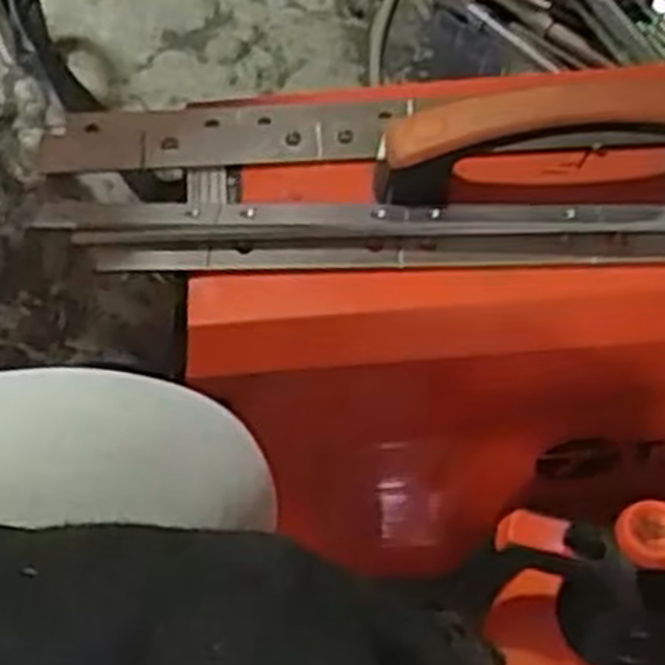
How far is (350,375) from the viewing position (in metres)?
0.57

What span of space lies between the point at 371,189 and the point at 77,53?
30.33 inches

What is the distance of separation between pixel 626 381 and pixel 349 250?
16.8cm

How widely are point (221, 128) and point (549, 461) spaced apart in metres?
0.28

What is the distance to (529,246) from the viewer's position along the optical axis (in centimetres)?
57.1

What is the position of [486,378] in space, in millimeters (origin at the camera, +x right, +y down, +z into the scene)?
(82, 25, 585)

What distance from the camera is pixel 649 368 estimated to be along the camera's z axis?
0.59 meters

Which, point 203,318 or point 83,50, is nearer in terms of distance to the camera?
point 203,318

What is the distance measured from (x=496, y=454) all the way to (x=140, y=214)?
249 millimetres

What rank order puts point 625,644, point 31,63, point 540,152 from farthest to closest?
point 31,63 → point 540,152 → point 625,644

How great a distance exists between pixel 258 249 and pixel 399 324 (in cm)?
8.5

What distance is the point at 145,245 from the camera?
577 mm

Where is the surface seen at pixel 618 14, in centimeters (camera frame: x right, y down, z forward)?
(22.5, -25.0, 86.4)

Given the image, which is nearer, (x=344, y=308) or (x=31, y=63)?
(x=344, y=308)

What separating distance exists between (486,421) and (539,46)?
0.43 meters

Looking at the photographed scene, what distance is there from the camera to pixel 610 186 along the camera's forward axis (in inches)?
23.73

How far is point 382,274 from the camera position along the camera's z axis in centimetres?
57.0

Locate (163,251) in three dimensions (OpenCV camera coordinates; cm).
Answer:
(-9.0, -4.3, 57.5)

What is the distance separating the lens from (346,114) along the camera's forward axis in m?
0.62

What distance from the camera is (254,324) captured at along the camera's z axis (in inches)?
22.01

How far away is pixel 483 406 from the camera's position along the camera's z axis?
1.986 feet

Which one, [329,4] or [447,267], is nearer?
[447,267]

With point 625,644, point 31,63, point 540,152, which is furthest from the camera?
point 31,63
